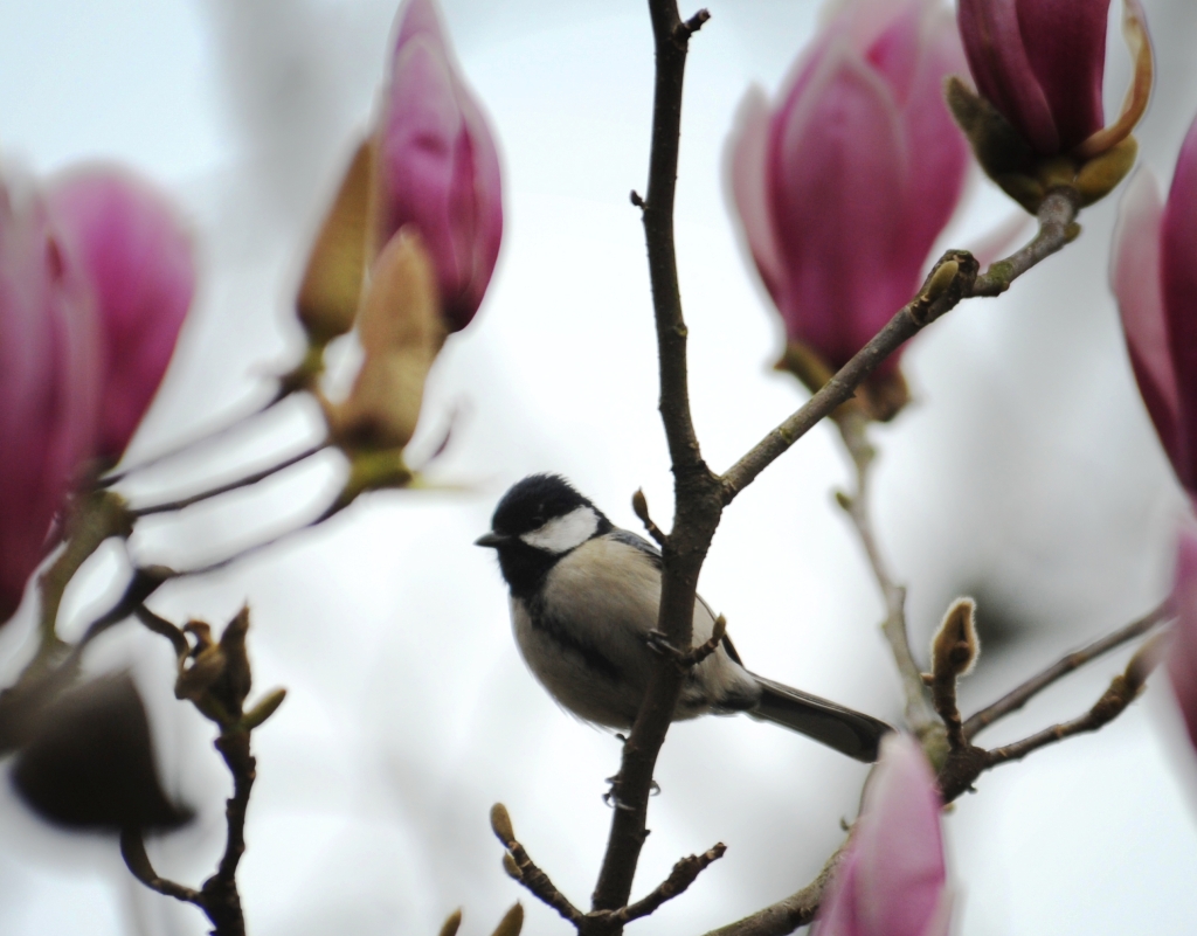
[request] Can you estimate how far the vertical branch at (881, 574) is from the purple-pink petal at (839, 205)? A rough figure will do.
[reply] 13 cm
[request] Before I do anything, I need to know how wide the purple-pink petal at (839, 205) is. A rough figure will do.
[reply] 4 cm
[request] how long the vertical branch at (881, 574) in real life
A rough figure will do.
[reply] 10 cm
[request] I'd like to know the distance between the brown dried bud casing at (392, 348) and the blurred pink flower at (126, 286). A rough figure will do.
[reply] 6 cm
